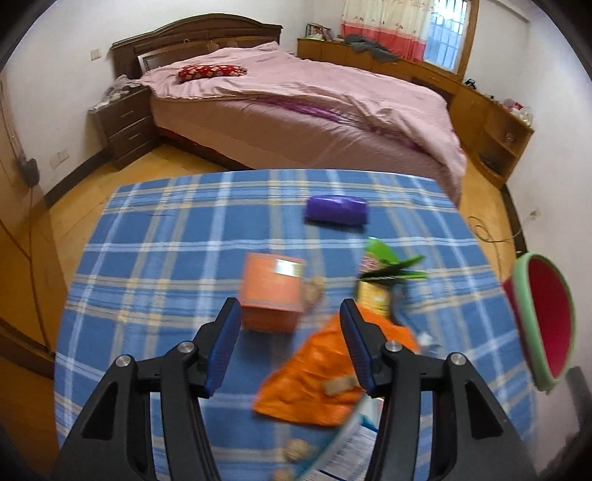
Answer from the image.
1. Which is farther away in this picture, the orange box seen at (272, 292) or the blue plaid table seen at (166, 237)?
The blue plaid table
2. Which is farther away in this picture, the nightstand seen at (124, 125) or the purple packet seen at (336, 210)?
The nightstand
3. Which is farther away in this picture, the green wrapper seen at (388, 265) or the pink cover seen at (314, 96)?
The pink cover
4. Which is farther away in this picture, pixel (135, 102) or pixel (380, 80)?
Pixel (380, 80)
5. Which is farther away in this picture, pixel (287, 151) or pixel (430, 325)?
Pixel (287, 151)
